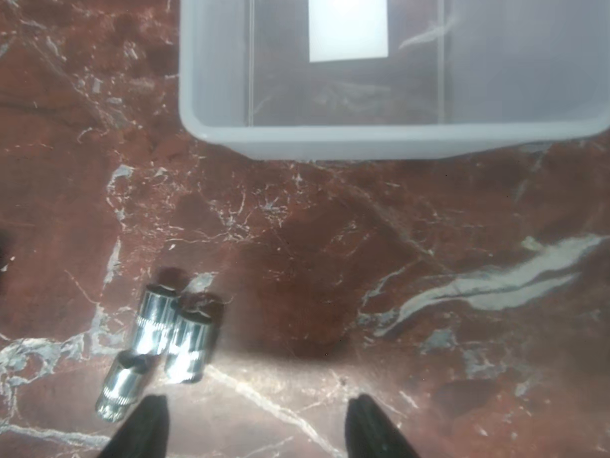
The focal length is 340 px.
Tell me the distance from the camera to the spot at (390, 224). 16.3 cm
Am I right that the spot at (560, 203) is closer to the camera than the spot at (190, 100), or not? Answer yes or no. no
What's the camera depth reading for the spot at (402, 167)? 16.4 cm
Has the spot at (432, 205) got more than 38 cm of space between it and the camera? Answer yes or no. no
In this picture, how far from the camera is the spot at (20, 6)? 15.1 cm
